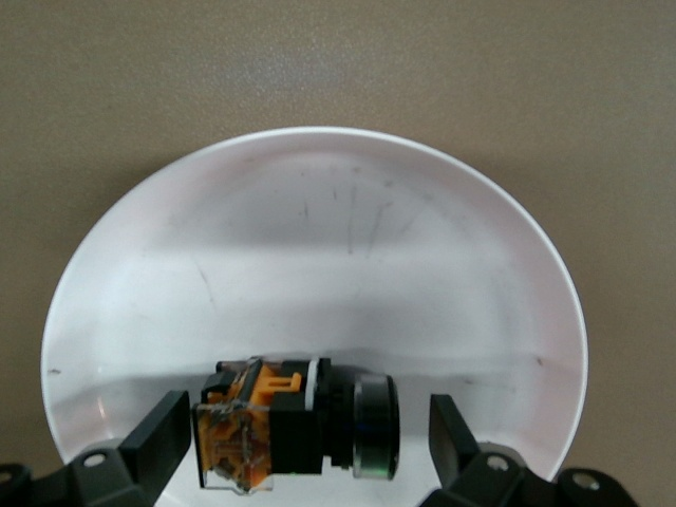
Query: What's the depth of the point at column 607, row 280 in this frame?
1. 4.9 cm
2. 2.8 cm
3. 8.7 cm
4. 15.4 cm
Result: 4
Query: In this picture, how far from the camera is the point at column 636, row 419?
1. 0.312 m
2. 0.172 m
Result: 2
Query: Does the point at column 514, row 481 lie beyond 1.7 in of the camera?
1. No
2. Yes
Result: 2
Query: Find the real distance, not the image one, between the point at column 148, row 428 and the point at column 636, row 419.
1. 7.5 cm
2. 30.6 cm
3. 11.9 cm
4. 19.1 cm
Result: 4
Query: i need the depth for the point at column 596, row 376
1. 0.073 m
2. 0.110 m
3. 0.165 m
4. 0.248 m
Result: 3
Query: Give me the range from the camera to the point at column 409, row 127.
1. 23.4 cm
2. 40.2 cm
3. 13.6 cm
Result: 3
